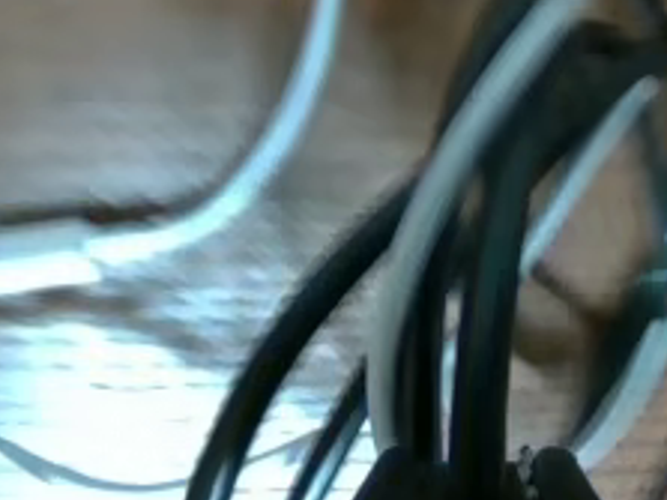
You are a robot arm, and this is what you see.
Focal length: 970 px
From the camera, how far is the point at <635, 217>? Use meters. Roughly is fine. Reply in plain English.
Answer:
Around 0.17 m.
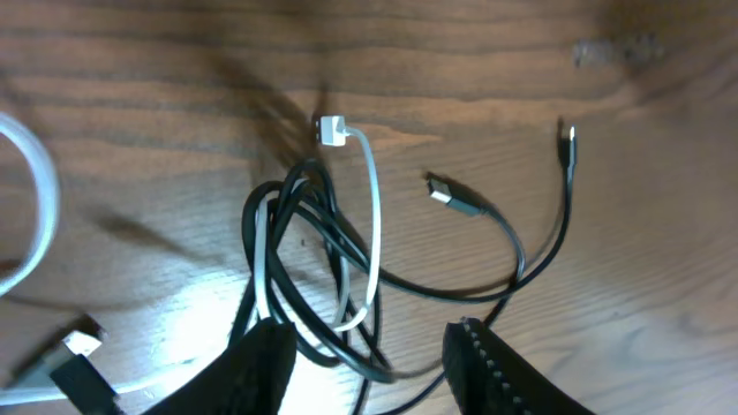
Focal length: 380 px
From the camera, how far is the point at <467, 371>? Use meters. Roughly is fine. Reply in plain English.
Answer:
Around 0.08 m.
